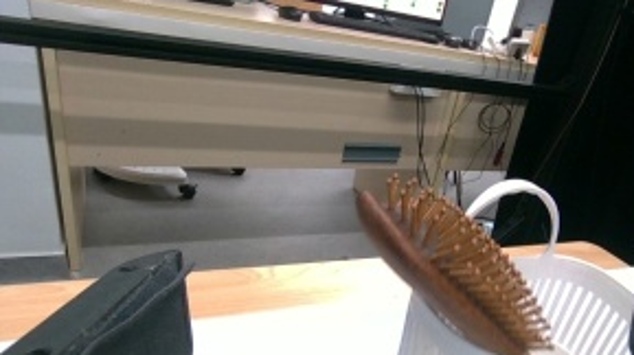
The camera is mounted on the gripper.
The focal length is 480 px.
The hairbrush — real length? Use m. Return JSON.
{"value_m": 0.110}

What depth would a depth sensor at the camera report for the hairbrush? Use m. Return JSON.
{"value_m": 0.213}

